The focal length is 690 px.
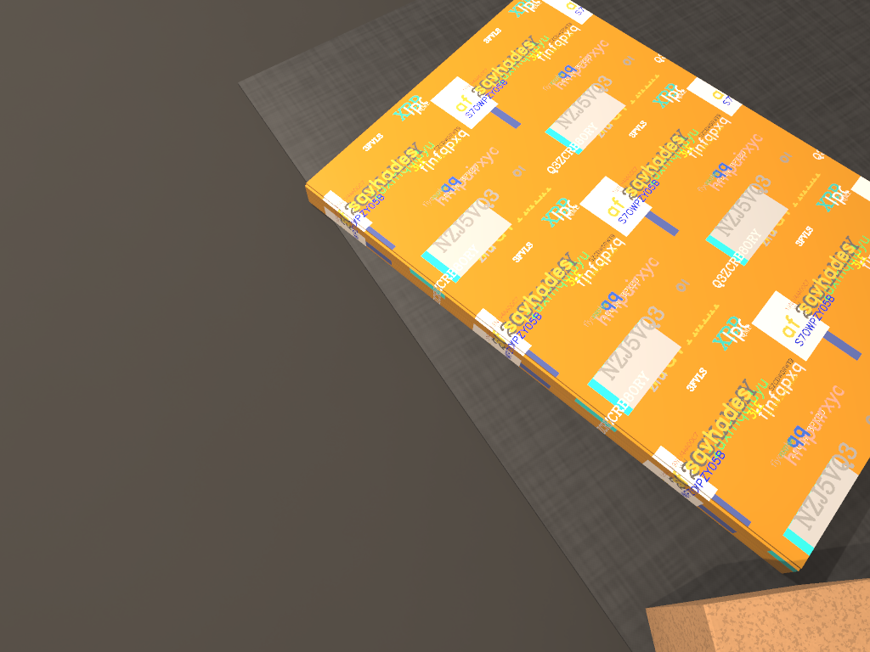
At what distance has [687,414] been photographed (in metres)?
0.252

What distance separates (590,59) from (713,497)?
0.202m

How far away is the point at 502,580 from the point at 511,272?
11.6cm

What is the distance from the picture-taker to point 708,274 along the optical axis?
0.276 metres

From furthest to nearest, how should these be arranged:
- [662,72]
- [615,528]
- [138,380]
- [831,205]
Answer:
[662,72], [831,205], [138,380], [615,528]

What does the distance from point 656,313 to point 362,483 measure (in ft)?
0.428

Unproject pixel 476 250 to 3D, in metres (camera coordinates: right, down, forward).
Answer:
(0.017, -0.031, 0.278)

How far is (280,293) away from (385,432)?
7.4 centimetres

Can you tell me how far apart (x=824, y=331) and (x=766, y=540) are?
8.6 cm

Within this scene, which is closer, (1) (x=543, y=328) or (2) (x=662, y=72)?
(1) (x=543, y=328)

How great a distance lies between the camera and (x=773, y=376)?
0.259 m

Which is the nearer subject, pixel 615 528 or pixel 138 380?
pixel 615 528

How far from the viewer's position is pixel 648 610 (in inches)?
9.22

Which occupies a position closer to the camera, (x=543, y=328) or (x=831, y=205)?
(x=543, y=328)

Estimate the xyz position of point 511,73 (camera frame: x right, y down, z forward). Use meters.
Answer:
(0.035, -0.116, 0.315)

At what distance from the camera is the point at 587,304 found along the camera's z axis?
10.61 inches

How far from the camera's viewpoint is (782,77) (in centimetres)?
33.4

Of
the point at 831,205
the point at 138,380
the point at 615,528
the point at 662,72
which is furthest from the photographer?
the point at 662,72

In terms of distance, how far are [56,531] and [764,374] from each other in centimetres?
26.6

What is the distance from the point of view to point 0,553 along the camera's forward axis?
9.58 inches

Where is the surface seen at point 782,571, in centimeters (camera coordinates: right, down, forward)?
(12.2, 8.6, 24.2)

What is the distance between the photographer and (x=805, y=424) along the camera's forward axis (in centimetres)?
25.2

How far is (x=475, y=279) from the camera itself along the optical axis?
0.273 metres
